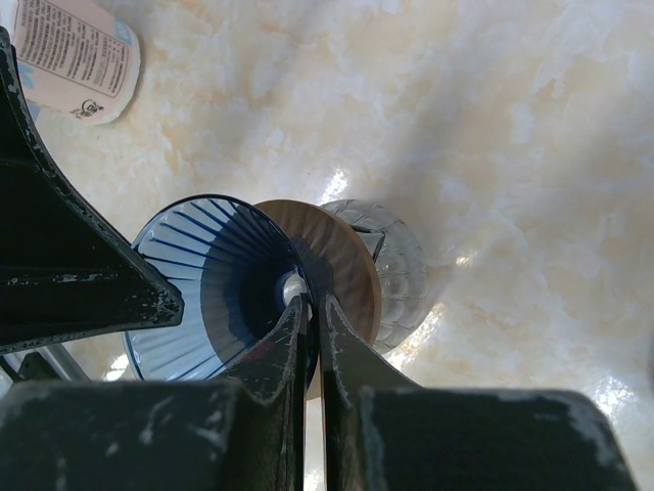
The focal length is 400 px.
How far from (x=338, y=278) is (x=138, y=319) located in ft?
0.29

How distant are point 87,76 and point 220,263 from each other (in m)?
0.27

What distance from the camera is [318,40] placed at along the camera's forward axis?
30.7cm

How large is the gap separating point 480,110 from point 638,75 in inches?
3.30

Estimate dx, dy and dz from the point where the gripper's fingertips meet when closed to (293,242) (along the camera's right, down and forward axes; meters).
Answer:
(-0.012, -0.023, 0.044)

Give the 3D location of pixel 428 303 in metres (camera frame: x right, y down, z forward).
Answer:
(0.070, 0.037, 0.273)

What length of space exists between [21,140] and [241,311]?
0.384 feet

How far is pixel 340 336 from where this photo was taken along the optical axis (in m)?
0.10

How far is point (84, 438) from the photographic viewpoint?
0.101ft

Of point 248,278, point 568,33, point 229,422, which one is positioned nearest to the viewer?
point 229,422

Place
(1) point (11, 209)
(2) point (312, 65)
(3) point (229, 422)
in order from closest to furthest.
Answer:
(3) point (229, 422) → (1) point (11, 209) → (2) point (312, 65)

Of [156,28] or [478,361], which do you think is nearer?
[478,361]

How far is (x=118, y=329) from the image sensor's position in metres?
0.16

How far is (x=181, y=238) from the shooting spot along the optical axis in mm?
176

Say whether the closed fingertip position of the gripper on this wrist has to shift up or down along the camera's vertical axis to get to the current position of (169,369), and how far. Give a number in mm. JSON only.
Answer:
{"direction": "down", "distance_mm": 34}

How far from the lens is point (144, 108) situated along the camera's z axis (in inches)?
15.18

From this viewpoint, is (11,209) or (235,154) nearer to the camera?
(11,209)

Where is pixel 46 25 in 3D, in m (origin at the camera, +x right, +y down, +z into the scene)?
(-0.215, -0.172, 0.304)

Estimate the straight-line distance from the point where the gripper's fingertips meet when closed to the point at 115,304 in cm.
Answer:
8.2

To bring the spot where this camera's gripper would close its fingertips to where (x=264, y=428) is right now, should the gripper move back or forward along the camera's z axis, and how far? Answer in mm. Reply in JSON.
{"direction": "back", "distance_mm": 107}

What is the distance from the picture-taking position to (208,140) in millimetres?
353

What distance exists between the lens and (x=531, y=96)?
9.69 inches

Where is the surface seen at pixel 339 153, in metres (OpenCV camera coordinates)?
(0.010, -0.071, 0.300)

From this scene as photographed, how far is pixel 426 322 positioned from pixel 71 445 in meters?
0.26

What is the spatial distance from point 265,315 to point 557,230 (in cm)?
18.1

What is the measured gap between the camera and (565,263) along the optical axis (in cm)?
23.9

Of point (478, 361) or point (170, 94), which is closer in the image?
point (478, 361)
